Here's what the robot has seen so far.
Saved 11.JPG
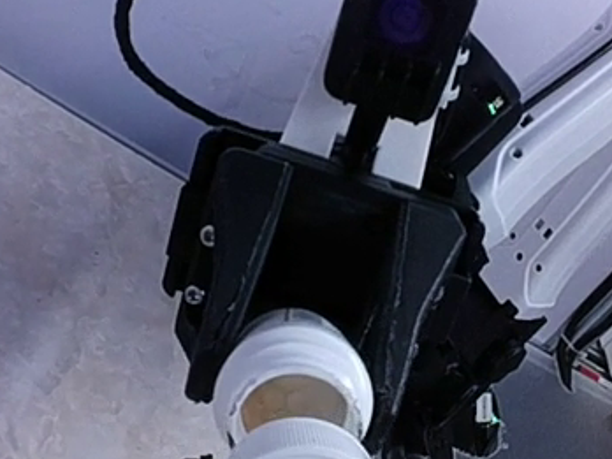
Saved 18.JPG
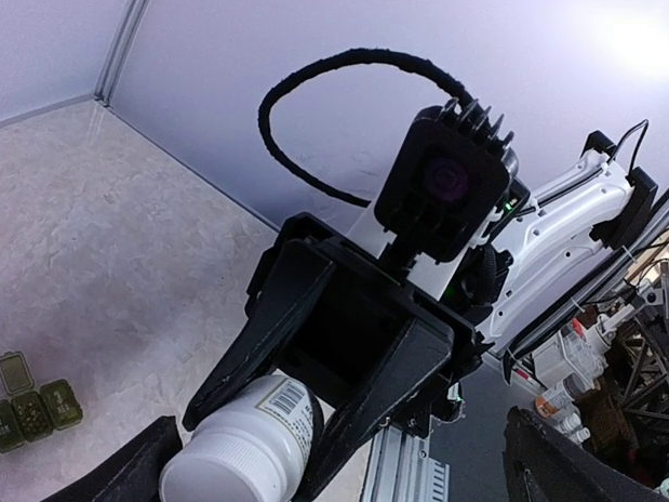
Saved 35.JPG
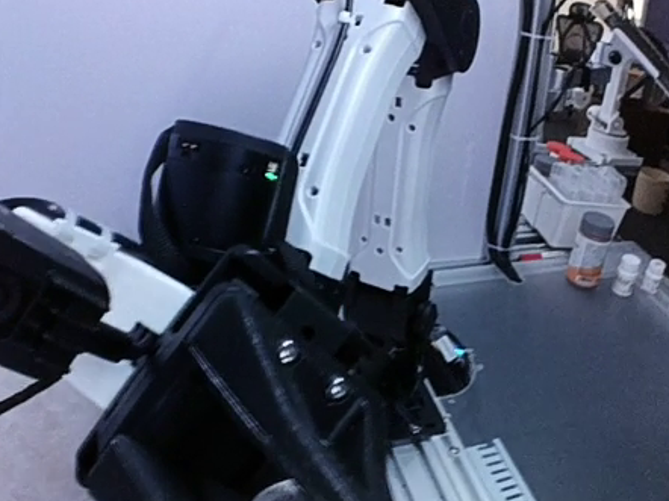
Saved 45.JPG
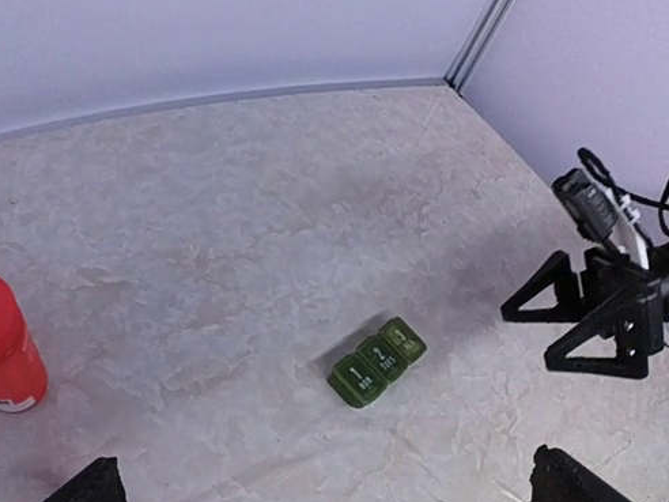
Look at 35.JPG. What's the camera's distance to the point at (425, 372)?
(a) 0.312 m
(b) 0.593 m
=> b
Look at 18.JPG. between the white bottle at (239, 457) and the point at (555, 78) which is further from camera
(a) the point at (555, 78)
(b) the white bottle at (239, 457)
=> a
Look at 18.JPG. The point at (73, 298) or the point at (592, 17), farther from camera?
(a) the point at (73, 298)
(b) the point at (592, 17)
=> b
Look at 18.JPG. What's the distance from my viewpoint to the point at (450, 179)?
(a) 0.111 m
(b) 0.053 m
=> a
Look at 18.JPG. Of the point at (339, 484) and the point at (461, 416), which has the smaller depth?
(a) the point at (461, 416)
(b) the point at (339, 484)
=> b
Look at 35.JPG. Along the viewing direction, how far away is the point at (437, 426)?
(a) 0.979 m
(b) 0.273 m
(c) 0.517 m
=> c
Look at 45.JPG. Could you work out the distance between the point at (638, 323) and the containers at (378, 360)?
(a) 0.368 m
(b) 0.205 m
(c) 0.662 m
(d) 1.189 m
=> b
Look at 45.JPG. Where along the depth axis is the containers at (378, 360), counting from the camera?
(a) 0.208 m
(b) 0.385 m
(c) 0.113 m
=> b
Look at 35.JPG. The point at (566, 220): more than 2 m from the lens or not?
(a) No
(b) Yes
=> a
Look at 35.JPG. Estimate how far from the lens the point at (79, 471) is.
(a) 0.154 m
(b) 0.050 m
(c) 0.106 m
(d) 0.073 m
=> a
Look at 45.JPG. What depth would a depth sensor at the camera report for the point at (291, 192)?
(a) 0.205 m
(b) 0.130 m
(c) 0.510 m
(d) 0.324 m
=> c
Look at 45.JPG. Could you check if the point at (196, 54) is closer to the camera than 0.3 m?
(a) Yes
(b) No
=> b
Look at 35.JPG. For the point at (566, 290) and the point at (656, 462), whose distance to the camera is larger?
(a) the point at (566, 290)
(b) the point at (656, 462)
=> a
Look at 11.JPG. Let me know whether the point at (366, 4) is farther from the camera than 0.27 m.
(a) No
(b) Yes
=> a
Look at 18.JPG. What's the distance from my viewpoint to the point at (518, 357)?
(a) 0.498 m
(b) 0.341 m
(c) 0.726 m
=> c
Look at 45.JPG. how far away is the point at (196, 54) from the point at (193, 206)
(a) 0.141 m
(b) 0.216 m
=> b
